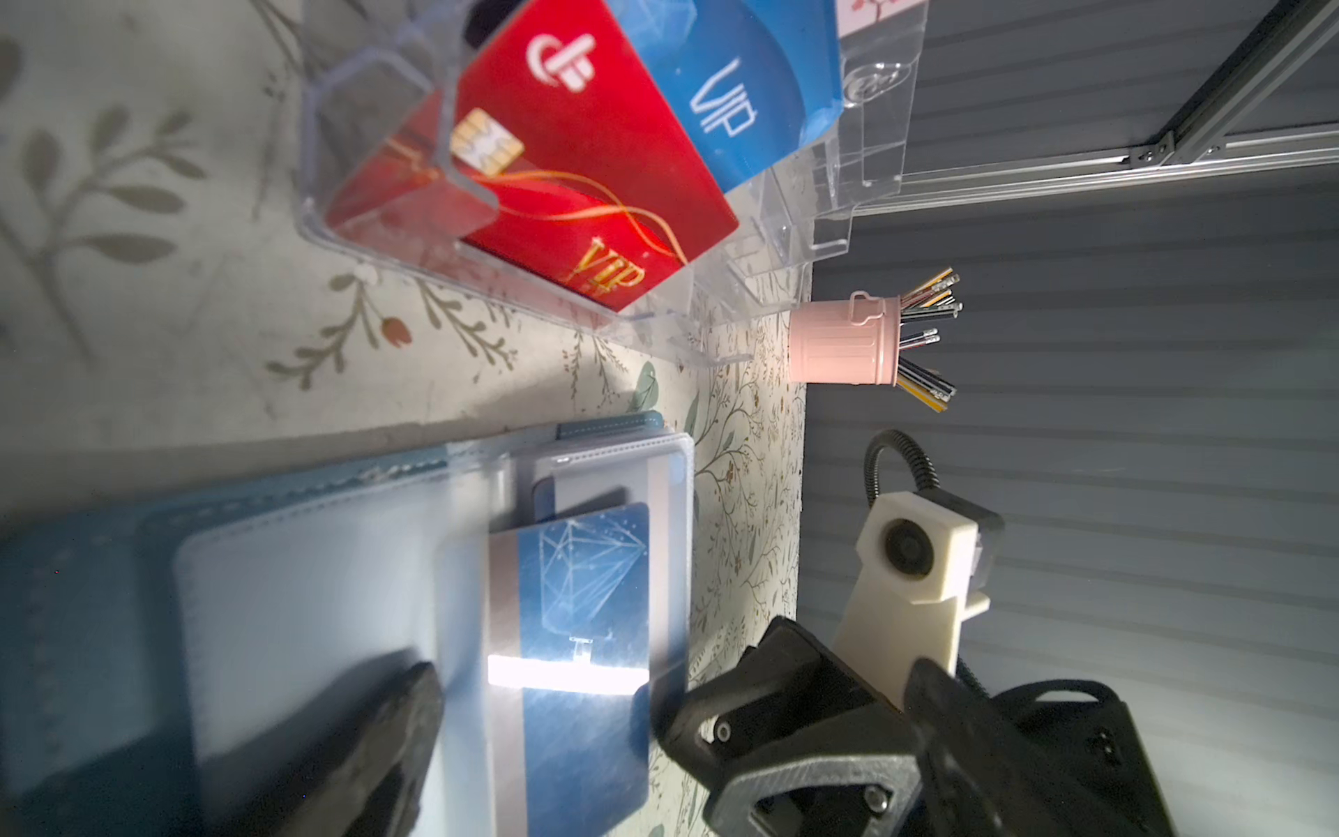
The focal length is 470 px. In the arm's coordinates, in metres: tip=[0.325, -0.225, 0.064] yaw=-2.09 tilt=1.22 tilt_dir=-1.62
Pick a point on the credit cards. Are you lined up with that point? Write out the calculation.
Credit cards: at (572, 579)
Where the gripper would land if it went straight down: (525, 657)
Offset right in the picture ≈ 0.013 m
Offset up in the picture ≈ 0.013 m
Picture right, in the arm's axes = (cos(yaw), sin(yaw)) = (cos(-2.09), sin(-2.09)) = (-0.496, -0.868)
Picture up, in the arm's axes = (-sin(yaw), cos(yaw)) = (0.868, -0.496)
Move = offset right × picture right + offset up × picture up = 0.013 × (-0.496, -0.868) + 0.013 × (0.868, -0.496) = (0.005, -0.018) m
New position = tip + move = (0.325, -0.225) + (0.005, -0.018) = (0.330, -0.243) m
Length of the move = √(0.005² + (-0.018)²) = 0.019 m
Lined up (within 0.02 m)? 0.019 < 0.02, so yes
